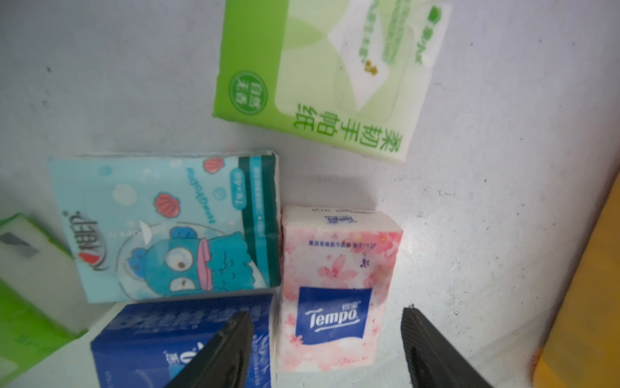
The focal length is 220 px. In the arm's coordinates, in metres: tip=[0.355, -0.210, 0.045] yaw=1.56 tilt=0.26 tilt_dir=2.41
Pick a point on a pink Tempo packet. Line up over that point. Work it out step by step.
Pink Tempo packet: at (338, 288)
Where the gripper would land: (317, 314)
Gap right in the picture ≈ 0.010 m
Gap up in the picture ≈ 0.012 m
Picture right, in the arm's axes = (cos(yaw), sin(yaw)) = (cos(1.56), sin(1.56)) = (0.011, 1.000)
Picture up, in the arm's axes = (-sin(yaw), cos(yaw)) = (-1.000, 0.011)
Move = gap right · picture right + gap up · picture up = 0.010 · (0.011, 1.000) + 0.012 · (-1.000, 0.011) = (-0.012, 0.010) m
New position = tip + move = (0.355, -0.210) + (-0.012, 0.010) = (0.343, -0.200) m
Length of the move = √((-0.012)² + 0.010²) = 0.016 m
Lined up to begin with (within 0.02 m)? 0.016 < 0.02, so yes
